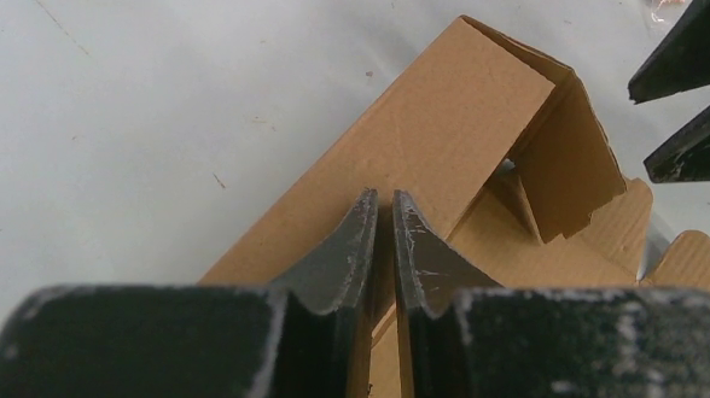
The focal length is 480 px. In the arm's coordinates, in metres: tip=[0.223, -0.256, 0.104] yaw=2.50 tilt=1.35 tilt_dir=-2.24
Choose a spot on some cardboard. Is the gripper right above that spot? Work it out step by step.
Cardboard: pixel (483, 101)
Spot straight below the gripper: (359, 261)
Error right in the image ~ 0.037 m
Error up in the image ~ 0.037 m
Image right, in the arm's axes = (cos(yaw), sin(yaw)) = (cos(2.50), sin(2.50)) = (-0.801, 0.598)
Image up, in the arm's axes = (-sin(yaw), cos(yaw)) = (-0.598, -0.801)
Move = error right * image right + error up * image up = 0.037 * (-0.801, 0.598) + 0.037 * (-0.598, -0.801) = (-0.052, -0.008) m
Goal = tip + move = (0.223, -0.256) + (-0.052, -0.008) = (0.171, -0.264) m
Distance to move = sqrt((-0.052)**2 + (-0.008)**2) = 0.053 m
Lined up (within 0.02 m)? 0.053 >= 0.02, so no
